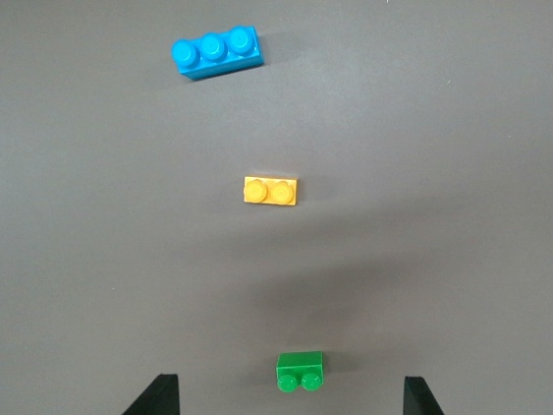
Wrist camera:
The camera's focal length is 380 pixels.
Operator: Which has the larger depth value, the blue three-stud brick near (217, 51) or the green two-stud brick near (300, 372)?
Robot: the green two-stud brick
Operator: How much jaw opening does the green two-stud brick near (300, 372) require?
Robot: 64 millimeters
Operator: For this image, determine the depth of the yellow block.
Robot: 460 millimeters
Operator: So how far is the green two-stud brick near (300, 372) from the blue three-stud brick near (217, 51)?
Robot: 405 millimeters
